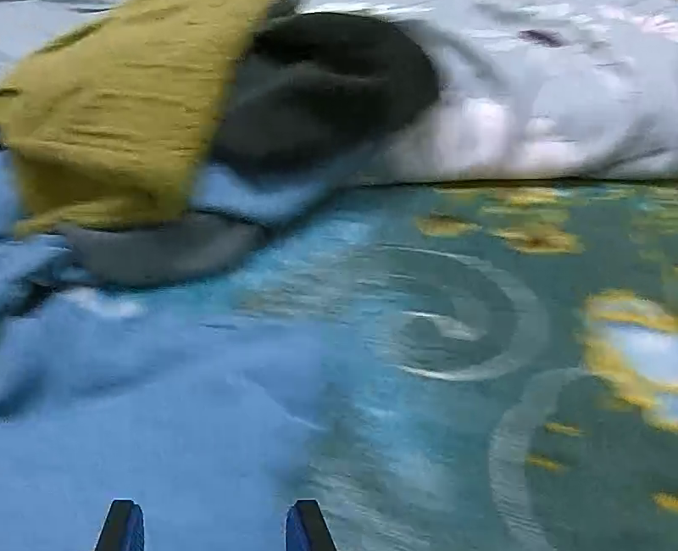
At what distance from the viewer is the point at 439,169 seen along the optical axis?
32.4 cm

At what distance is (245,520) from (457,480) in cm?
7.7

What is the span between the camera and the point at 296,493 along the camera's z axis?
6.85 inches

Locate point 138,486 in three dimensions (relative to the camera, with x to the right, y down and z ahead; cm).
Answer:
(-7.2, 7.7, 17.0)

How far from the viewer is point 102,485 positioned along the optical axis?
170mm

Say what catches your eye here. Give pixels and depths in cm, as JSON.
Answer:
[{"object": "sheet", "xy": [595, 392], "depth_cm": 19.5}]

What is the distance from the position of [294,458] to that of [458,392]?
71mm

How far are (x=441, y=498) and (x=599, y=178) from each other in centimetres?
25.3

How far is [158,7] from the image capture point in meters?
0.371

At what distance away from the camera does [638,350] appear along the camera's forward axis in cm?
21.0

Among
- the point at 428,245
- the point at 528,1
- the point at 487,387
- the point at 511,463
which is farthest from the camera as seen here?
the point at 528,1

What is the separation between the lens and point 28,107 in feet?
1.087

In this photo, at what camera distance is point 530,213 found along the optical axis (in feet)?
0.975

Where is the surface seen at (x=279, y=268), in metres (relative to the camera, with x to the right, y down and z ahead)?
(-0.032, -0.004, 0.279)

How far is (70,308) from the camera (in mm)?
271

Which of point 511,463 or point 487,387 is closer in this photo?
point 511,463

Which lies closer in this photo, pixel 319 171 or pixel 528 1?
pixel 319 171

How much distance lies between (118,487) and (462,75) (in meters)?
0.339
